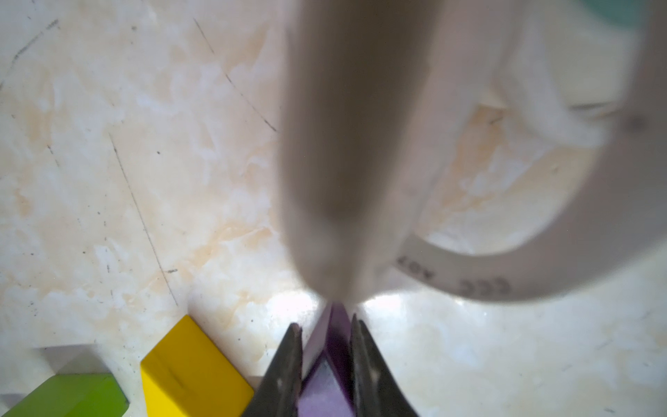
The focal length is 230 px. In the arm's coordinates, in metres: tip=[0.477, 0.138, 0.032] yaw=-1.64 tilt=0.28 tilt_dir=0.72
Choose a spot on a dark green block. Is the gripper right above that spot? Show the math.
Dark green block: pixel (80, 394)
Going straight down, the gripper lands at: (327, 335)
Gap right in the picture ≈ -0.159 m
Gap up in the picture ≈ -0.075 m
Picture right, in the arm's axes = (cos(yaw), sin(yaw)) = (cos(-1.64), sin(-1.64)) = (-0.069, -0.998)
Picture up, in the arm's axes = (-sin(yaw), cos(yaw)) = (0.998, -0.069)
Move = gap right × picture right + gap up × picture up = -0.159 × (-0.069, -0.998) + (-0.075) × (0.998, -0.069) = (-0.064, 0.164) m
New position = tip + move = (0.477, 0.138) + (-0.064, 0.164) = (0.413, 0.302) m
Distance to move = √((-0.064)² + 0.164²) = 0.176 m
Lined up (within 0.02 m)? 0.176 ≥ 0.02, so no
